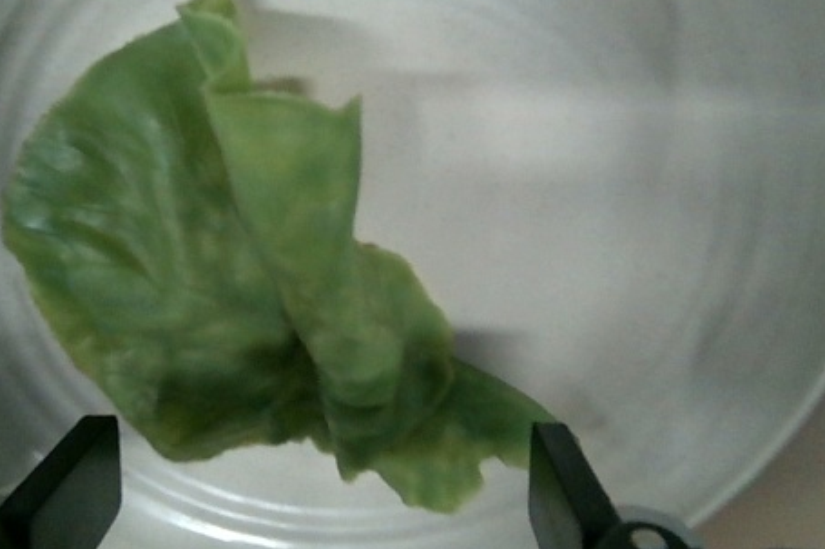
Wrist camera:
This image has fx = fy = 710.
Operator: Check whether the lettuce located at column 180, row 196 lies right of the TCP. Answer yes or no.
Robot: no
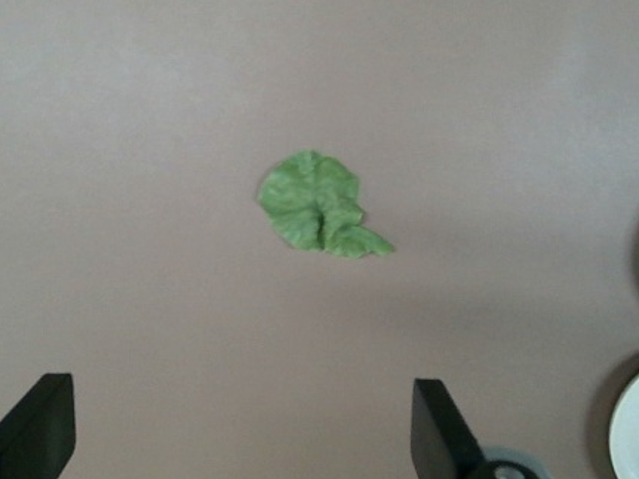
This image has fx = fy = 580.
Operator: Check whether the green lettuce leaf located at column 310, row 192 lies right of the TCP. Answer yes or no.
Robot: yes
